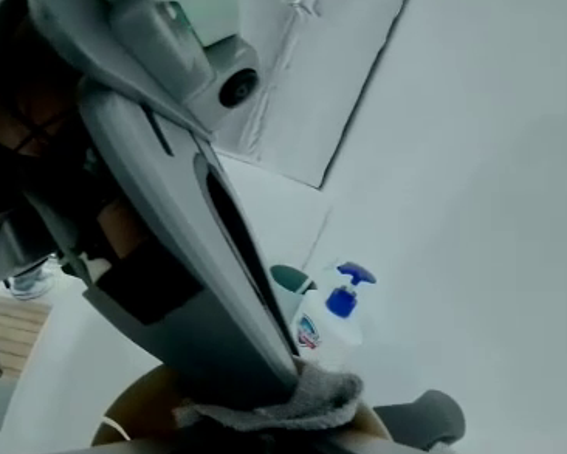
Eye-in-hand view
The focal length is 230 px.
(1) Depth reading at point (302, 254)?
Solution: Depth: 53.6 centimeters.
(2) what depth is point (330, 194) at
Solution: Around 53.1 centimeters.
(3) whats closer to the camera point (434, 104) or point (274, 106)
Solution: Should be point (434, 104).
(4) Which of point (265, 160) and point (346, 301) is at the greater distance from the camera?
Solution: Point (265, 160) is farther.
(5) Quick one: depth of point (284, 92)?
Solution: Its depth is about 47.9 centimeters.
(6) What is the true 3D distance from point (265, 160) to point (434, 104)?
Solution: Straight line: 33.5 centimeters.
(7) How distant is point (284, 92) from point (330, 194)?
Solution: Around 23.6 centimeters, point to point.
